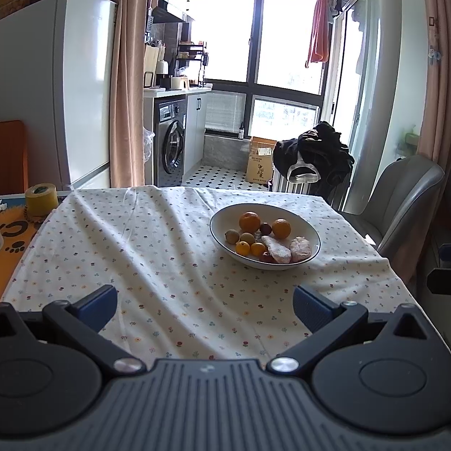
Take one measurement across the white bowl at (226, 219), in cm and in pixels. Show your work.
True span ≈ 20.4 cm
Opposite edges: (210, 225), (319, 249)
Apparent span = √((319 - 210)² + (249 - 225)²) = 112 px
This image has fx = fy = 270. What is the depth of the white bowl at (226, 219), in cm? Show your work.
Depth = focal length × true span / apparent span = 270 × 20.4 / 112 = 49.2 cm
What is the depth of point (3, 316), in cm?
6.7
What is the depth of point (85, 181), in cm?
112.4
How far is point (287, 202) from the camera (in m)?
0.687
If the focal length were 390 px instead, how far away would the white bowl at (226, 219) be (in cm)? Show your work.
Depth = focal length × true span / apparent span = 390 × 20.4 / 112 = 71.0 cm
